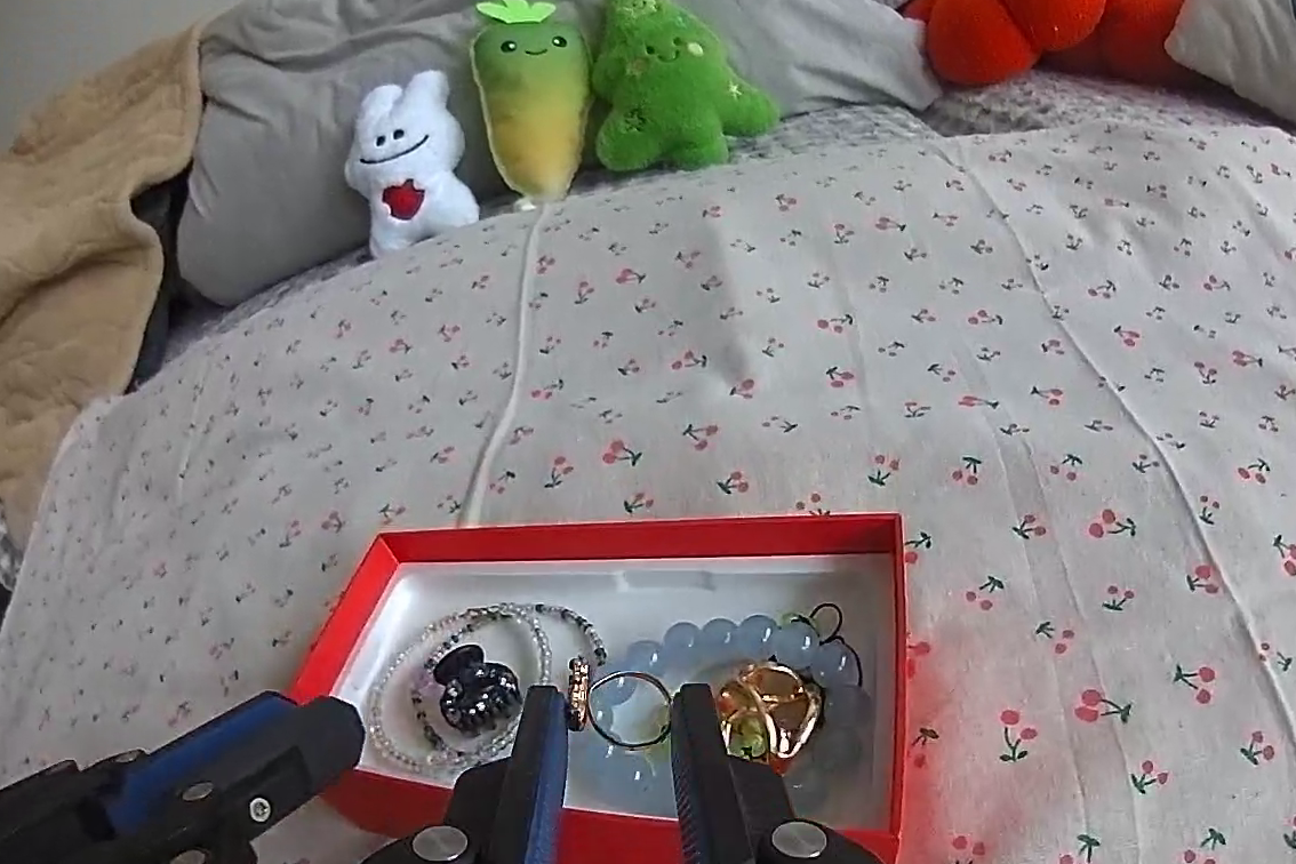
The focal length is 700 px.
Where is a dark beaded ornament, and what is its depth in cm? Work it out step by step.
Position in the image: (481, 693)
Edge pixels: (455, 648), (494, 727)
Size in pixels = sqrt((494 - 455)^2 + (727 - 648)^2) = 88 px
True size: about 2.6 cm
Distance = focal length * true size / size in pixels = 700 * 2.6 / 88 = 20.7 cm
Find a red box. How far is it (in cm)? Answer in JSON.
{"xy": [601, 847], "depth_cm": 16.3}
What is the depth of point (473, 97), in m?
0.597
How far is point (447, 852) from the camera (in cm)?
7.1
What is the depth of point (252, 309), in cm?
77.9
